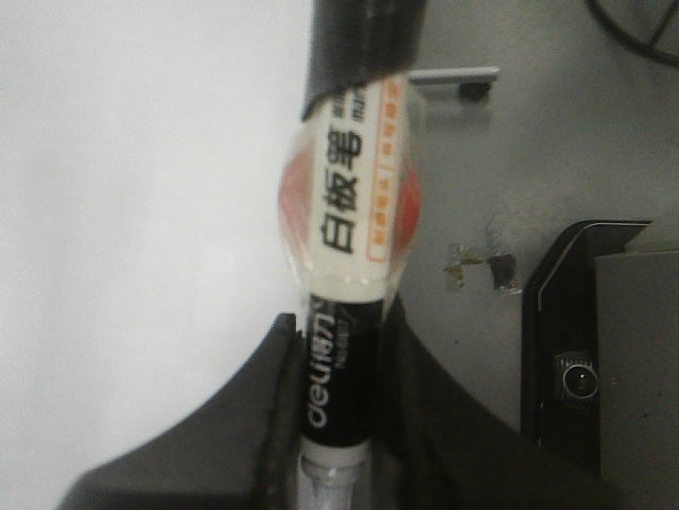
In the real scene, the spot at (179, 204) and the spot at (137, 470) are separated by 24 cm, point to point.
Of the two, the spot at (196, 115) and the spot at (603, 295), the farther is the spot at (603, 295).
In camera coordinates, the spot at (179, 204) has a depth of 29 cm.
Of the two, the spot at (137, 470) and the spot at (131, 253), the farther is the spot at (131, 253).
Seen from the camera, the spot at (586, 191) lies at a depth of 101 cm.
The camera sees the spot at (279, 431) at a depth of 8 cm.
